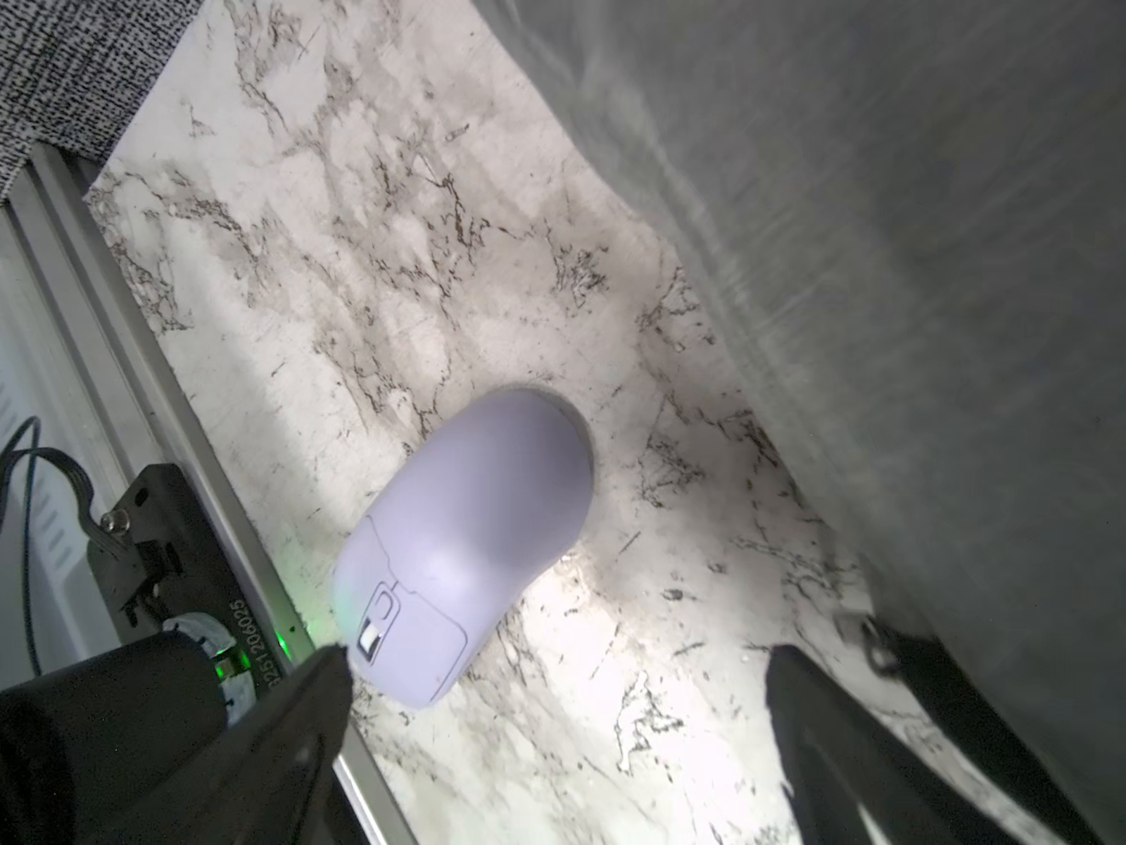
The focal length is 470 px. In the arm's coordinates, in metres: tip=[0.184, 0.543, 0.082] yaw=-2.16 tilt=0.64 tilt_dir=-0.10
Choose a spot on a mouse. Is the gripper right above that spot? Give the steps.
Mouse: pixel (476, 515)
Where the gripper would land: (632, 600)
Error right in the image ≈ -0.041 m
Error up in the image ≈ 0.027 m
Image right, in the arm's axes = (cos(yaw), sin(yaw)) = (cos(-2.16), sin(-2.16)) = (-0.556, -0.831)
Image up, in the arm's axes = (-sin(yaw), cos(yaw)) = (0.831, -0.556)
Move = error right × image right + error up × image up = -0.041 × (-0.556, -0.831) + 0.027 × (0.831, -0.556) = (0.045, 0.019) m
New position = tip + move = (0.184, 0.543) + (0.045, 0.019) = (0.229, 0.562) m
Distance to move = √(0.045² + 0.019²) = 0.049 m
Lined up (within 0.02 m)? 0.049 ≥ 0.02, so no
